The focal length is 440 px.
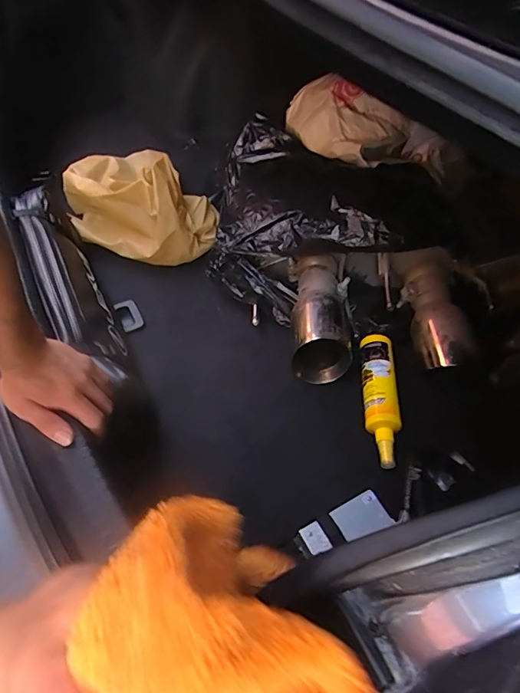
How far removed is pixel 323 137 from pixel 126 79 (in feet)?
1.660

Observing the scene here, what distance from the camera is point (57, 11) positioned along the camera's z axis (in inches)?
38.50

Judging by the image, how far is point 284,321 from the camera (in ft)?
2.693

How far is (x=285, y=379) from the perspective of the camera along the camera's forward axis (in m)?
0.793

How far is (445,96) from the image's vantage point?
0.255 m

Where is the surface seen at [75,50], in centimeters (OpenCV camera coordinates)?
(-42.7, -68.4, 102.4)

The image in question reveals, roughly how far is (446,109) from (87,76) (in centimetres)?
107.4

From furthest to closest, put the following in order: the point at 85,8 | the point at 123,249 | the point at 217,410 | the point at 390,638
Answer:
1. the point at 85,8
2. the point at 123,249
3. the point at 217,410
4. the point at 390,638

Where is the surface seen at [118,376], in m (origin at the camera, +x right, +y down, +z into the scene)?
(-0.184, 0.038, 0.577)

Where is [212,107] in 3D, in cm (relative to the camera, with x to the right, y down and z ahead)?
(-11.7, -58.2, 107.9)

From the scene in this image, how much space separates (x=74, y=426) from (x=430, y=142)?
94.2cm

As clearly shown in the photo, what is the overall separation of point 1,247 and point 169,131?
2.825ft

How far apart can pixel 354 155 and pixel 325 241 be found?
24.1 cm

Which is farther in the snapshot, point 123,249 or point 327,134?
point 327,134

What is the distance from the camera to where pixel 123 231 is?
0.843 metres

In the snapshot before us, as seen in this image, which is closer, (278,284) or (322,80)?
(278,284)

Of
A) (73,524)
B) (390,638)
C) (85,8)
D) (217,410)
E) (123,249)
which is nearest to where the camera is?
(390,638)

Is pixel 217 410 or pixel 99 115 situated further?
pixel 99 115

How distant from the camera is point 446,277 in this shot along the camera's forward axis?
0.840 metres

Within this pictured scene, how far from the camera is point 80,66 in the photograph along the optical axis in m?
1.041

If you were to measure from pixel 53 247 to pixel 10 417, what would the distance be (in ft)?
1.060

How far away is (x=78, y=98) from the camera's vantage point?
1066 mm

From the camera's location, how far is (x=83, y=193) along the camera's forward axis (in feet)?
2.721
